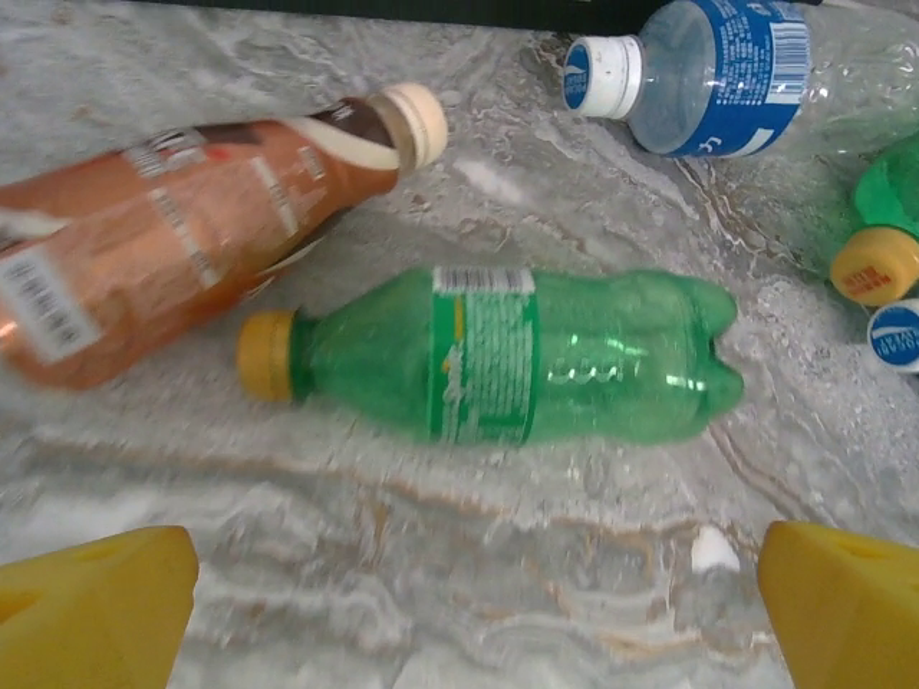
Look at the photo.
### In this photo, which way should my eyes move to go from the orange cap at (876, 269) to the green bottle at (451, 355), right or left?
Left

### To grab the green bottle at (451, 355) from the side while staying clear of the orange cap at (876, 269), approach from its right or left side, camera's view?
Left

